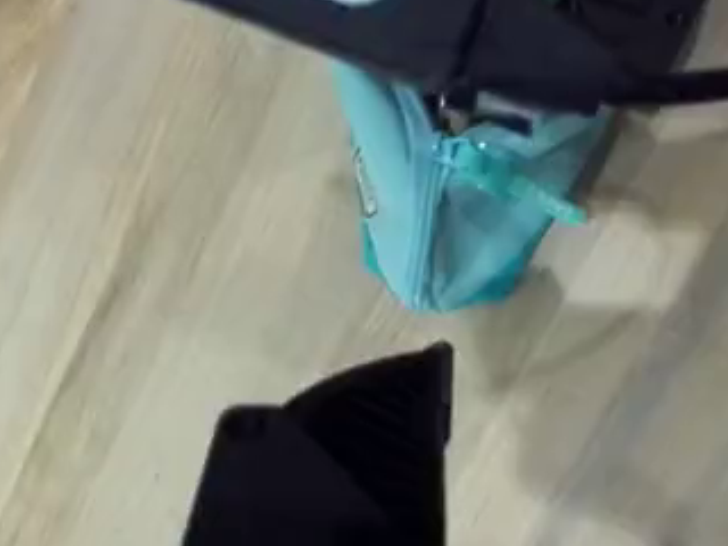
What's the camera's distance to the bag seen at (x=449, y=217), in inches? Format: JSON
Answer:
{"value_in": 14.1}
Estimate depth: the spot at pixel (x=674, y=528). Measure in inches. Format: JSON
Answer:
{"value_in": 15.3}
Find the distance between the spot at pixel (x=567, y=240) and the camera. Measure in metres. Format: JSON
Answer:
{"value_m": 0.401}
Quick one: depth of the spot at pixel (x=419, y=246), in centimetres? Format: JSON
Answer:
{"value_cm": 35.0}
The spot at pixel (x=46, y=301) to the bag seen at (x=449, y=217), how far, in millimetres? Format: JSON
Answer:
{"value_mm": 268}
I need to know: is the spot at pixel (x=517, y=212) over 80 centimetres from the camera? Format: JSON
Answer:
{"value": false}
